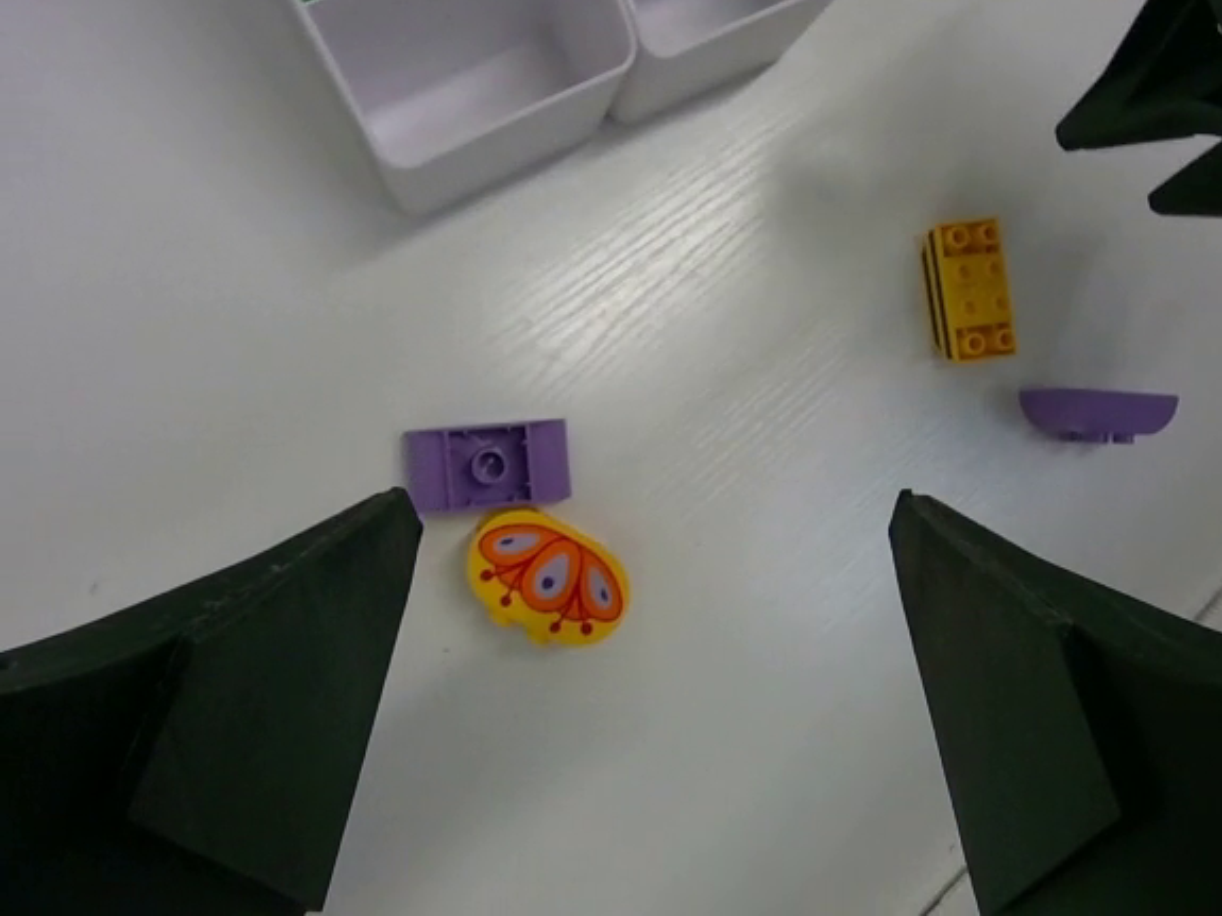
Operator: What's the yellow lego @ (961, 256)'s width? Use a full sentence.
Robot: Width-wise, the yellow lego @ (961, 256) comes in at 3.6 cm.
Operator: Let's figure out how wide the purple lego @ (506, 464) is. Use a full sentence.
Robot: The span of the purple lego @ (506, 464) from edge to edge is 3.1 cm.
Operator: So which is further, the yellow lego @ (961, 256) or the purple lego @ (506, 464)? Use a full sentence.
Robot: Comparing the yellow lego @ (961, 256) with the purple lego @ (506, 464), the object at greater depth is the yellow lego.
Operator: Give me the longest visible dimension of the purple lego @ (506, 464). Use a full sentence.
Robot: In real life, the purple lego @ (506, 464) is about 6.0 cm long.
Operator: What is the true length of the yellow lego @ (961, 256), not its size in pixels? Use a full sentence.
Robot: Tip to tip, the yellow lego @ (961, 256) measures about 6.0 cm.
